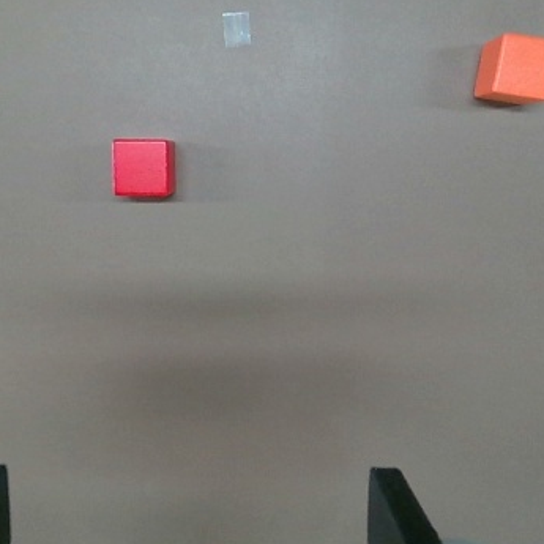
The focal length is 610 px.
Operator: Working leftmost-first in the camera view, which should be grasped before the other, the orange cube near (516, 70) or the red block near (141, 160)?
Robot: the red block
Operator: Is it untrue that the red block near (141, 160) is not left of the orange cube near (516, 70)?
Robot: yes
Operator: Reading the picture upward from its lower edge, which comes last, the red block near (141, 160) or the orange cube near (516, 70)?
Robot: the orange cube
